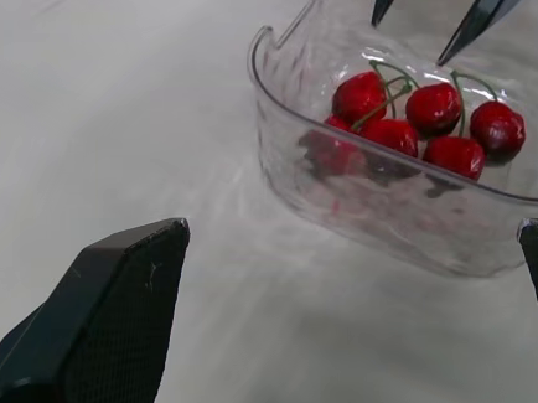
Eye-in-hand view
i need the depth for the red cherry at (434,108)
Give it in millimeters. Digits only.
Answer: 254
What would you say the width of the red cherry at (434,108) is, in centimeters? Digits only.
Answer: 2.9
